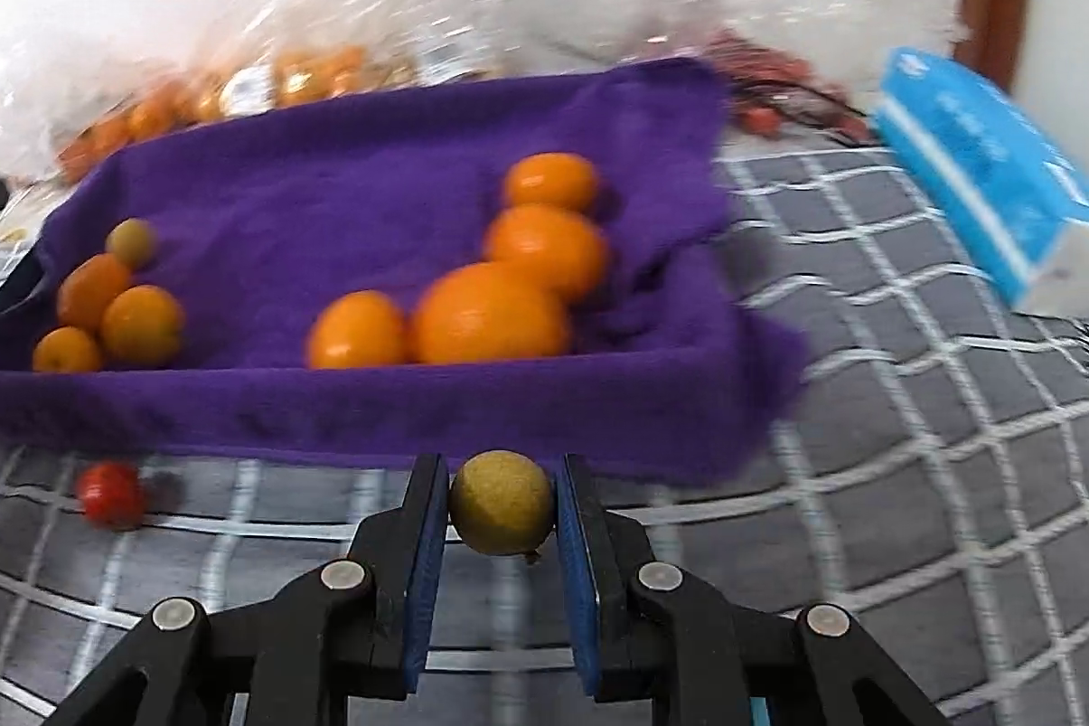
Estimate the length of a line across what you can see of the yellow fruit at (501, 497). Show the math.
Real size ≈ 2.2 cm
Opposite edges: (501, 450), (501, 554)
Apparent size = 554 − 450 = 104 px
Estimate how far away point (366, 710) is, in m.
0.108
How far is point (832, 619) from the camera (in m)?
0.063
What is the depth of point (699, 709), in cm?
5.1
